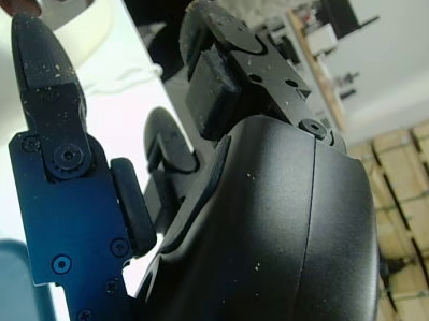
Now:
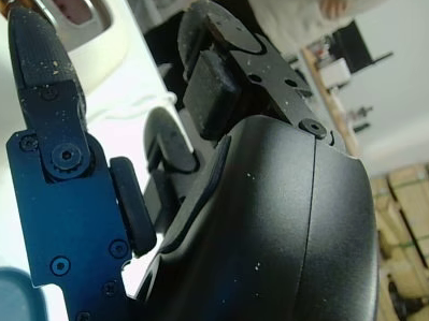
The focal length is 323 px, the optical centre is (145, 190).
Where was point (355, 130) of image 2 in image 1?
[341, 97]
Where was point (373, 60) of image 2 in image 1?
[359, 25]
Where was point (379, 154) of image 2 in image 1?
[364, 120]
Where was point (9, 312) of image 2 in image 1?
[12, 281]
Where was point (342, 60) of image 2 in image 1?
[329, 26]
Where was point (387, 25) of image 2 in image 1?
out of view
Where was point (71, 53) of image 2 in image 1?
[57, 32]
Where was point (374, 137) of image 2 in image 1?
[360, 104]
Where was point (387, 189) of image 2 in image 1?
[371, 154]
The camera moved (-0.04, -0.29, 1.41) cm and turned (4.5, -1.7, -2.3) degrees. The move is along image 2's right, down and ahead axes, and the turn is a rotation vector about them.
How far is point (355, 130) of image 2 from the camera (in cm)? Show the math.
Same point in image 1: (341, 97)
Lens distortion: small
Without the rotation = (341, 97) rotated by (-4.5, 1.7, 2.3) degrees = (354, 131)
Shift in x = 354 - 355 = -1 px, too small to triangulate
Estimated depth ≈ 309.7 cm
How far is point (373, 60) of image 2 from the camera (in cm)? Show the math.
Same point in image 1: (359, 25)
Lens distortion: small
Without the rotation = (359, 25) rotated by (-4.5, 1.7, 2.3) degrees = (371, 61)
Shift in x = 371 - 373 = -2 px, too small to triangulate
Estimated depth ≈ 301.0 cm
